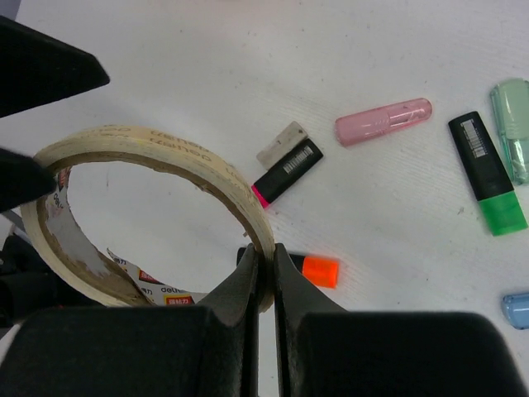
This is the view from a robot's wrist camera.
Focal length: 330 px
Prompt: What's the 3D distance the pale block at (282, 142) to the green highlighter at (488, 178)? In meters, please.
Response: 0.183 metres

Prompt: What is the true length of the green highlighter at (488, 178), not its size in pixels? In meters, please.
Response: 0.104 metres

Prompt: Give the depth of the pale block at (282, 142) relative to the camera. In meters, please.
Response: 0.327 metres

